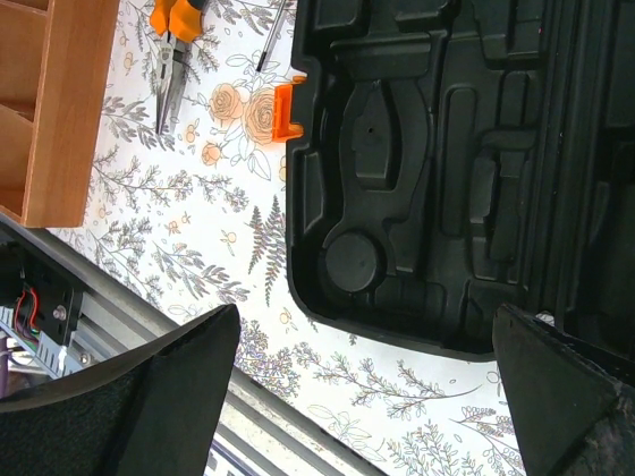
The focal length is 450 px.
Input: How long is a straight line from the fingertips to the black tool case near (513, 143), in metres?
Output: 0.122 metres
